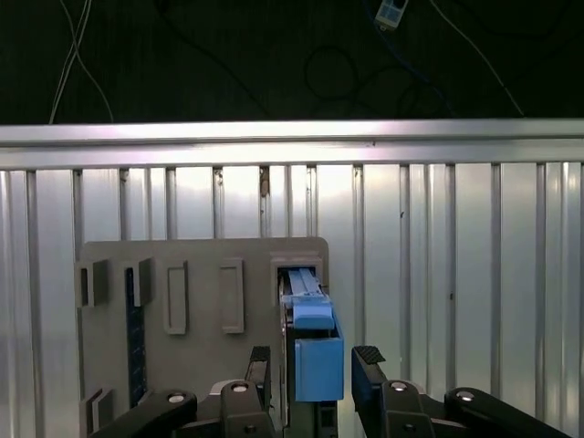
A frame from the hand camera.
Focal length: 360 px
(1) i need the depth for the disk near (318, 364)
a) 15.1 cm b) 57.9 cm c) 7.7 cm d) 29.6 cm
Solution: a)
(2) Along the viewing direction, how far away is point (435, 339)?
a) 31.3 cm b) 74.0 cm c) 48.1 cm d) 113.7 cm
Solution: a)
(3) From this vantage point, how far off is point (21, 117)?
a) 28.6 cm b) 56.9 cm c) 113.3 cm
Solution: c)
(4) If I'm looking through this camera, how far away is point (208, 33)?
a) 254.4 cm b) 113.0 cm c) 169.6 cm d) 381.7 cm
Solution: b)
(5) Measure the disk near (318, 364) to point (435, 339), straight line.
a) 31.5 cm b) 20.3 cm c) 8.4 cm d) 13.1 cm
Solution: b)
